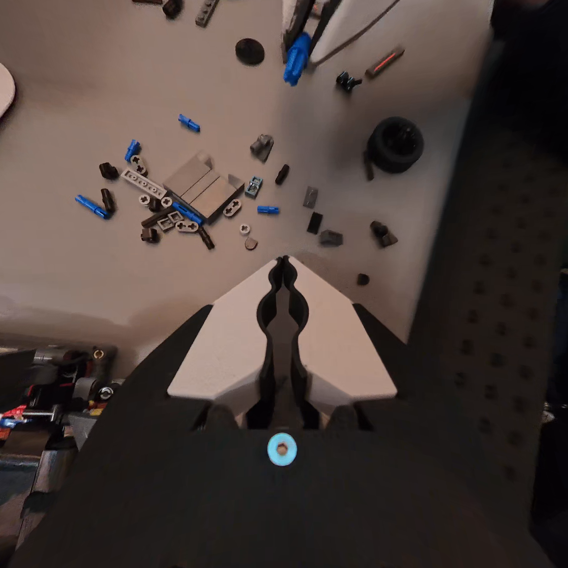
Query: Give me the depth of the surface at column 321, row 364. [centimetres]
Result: ~7.2 centimetres.
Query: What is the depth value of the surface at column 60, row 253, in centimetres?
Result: ~15.7 centimetres.
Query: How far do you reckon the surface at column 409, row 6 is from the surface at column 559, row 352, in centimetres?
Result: ~40.1 centimetres.
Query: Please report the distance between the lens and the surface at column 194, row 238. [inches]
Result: ~6.7 inches.
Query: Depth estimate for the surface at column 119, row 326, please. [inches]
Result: ~6.1 inches.
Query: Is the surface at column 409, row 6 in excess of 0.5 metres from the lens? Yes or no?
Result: No.
